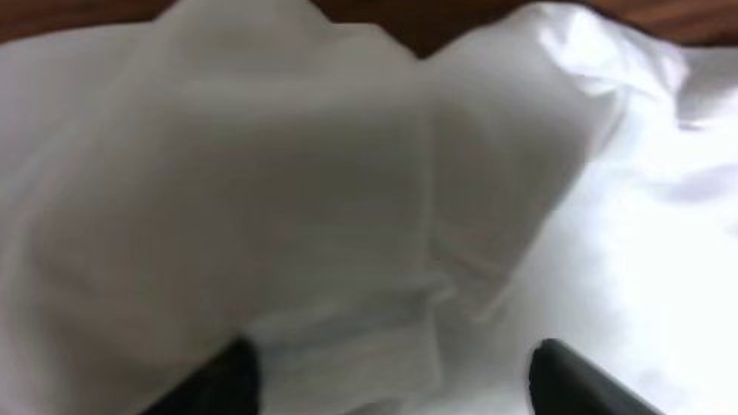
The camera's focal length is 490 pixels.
what is distance of the spot at (683, 33) to the camera
I need it in cm. Number only.
Answer:
11.1
i need the depth for the spot at (689, 119)
I need it in cm. Number only.
Answer:
11.0
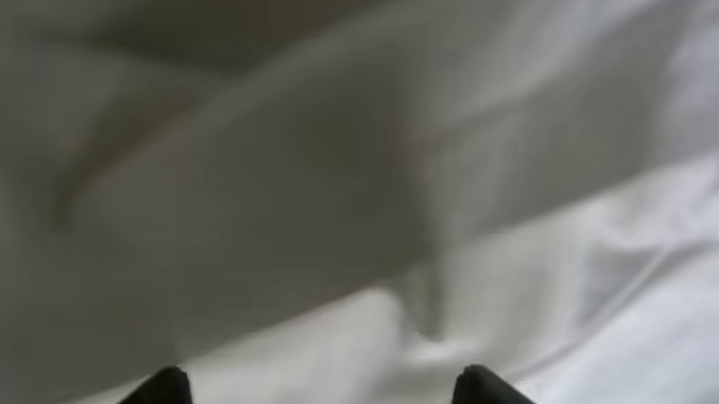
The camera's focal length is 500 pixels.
what is distance of the spot at (224, 60) to the camera
I need it in cm. Number only.
Answer:
10.0
i need the depth for the spot at (227, 144)
I need it in cm. Number only.
Answer:
10.8
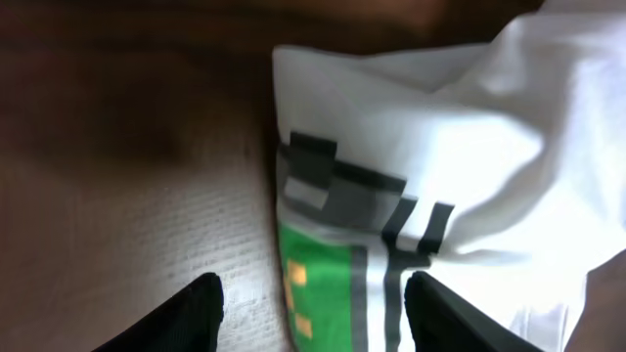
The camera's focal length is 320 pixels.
what is distance of the spot at (573, 125) to the camera
I need it in cm. Number only.
Answer:
13.2
i need the depth for the spot at (321, 89)
I need it in cm. Number only.
Answer:
12.3
